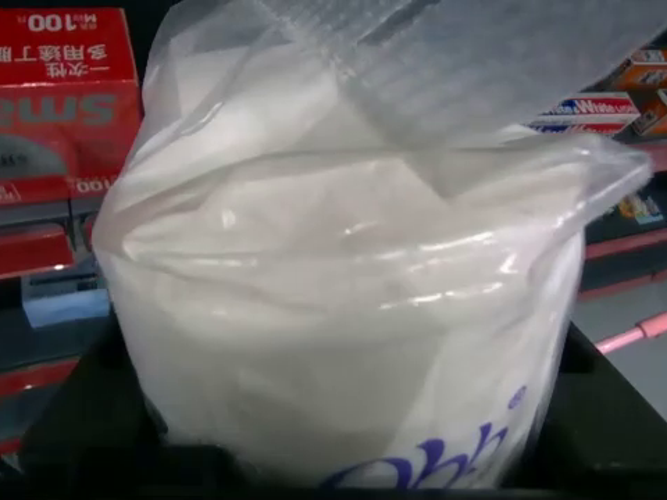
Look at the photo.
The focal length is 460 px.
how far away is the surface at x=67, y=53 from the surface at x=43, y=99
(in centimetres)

3.2 cm

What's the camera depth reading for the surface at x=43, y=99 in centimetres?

25.6 cm

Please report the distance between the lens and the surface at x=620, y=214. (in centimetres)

113.0 cm

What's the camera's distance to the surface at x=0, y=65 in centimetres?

24.6 cm

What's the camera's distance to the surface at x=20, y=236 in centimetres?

33.1 cm

